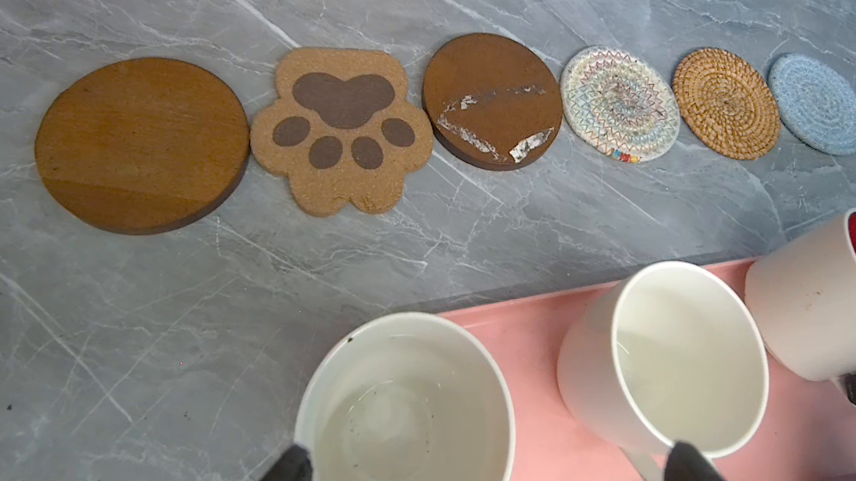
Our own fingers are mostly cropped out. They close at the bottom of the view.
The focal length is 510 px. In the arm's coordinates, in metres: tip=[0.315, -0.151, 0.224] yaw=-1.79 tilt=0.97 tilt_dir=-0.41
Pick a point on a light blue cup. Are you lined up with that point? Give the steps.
Light blue cup: pixel (408, 440)
Going straight down, the gripper lands at: (384, 472)
Offset right in the image ≈ 0.012 m
Offset up in the image ≈ 0.014 m
Image right, in the arm's axes = (cos(yaw), sin(yaw)) = (cos(-1.79), sin(-1.79)) = (-0.217, -0.976)
Image up, in the arm's axes = (-sin(yaw), cos(yaw)) = (0.976, -0.217)
Move = offset right × image right + offset up × image up = 0.012 × (-0.217, -0.976) + 0.014 × (0.976, -0.217) = (0.011, -0.015) m
Target = tip + move = (0.315, -0.151) + (0.011, -0.015) = (0.326, -0.166) m
Length of the move = √(0.011² + (-0.015)²) = 0.019 m
Lined up (within 0.02 m)? 0.019 < 0.02, so yes
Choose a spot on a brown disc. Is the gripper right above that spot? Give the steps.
Brown disc: pixel (143, 144)
Going straight down, the gripper lands at: (384, 472)
Offset right in the image ≈ -0.157 m
Offset up in the image ≈ 0.163 m
Image right, in the arm's axes = (cos(yaw), sin(yaw)) = (cos(-1.79), sin(-1.79)) = (-0.217, -0.976)
Image up, in the arm's axes = (-sin(yaw), cos(yaw)) = (0.976, -0.217)
Move = offset right × image right + offset up × image up = -0.157 × (-0.217, -0.976) + 0.163 × (0.976, -0.217) = (0.193, 0.118) m
Target = tip + move = (0.315, -0.151) + (0.193, 0.118) = (0.508, -0.033) m
Length of the move = √(0.193² + 0.118²) = 0.226 m
Lined up (within 0.02 m)? 0.226 ≥ 0.02, so no
